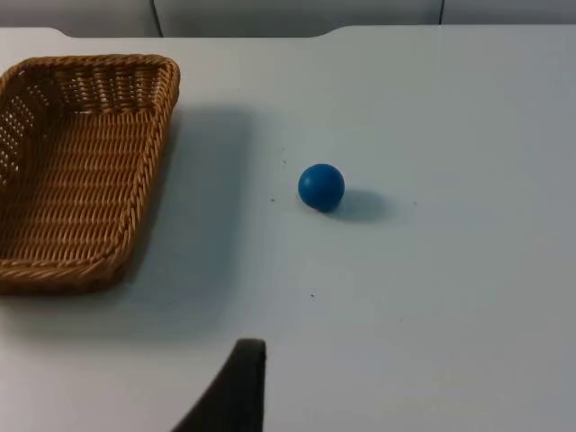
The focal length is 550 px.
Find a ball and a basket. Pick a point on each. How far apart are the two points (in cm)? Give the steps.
Ball: pixel (320, 186), depth: about 50.5 cm
Basket: pixel (54, 275), depth: about 44.7 cm
Offset in the image plane: about 23.2 cm
Depth offset = 50.5 - 44.7 = 5.8 cm
Straight-line distance = sqrt(offset in the image plane^2 + depth offset^2) = sqrt(23.2^2 + 5.8^2) = 23.9 cm
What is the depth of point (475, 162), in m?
0.565
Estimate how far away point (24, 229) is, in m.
0.529
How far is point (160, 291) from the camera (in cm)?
48.7
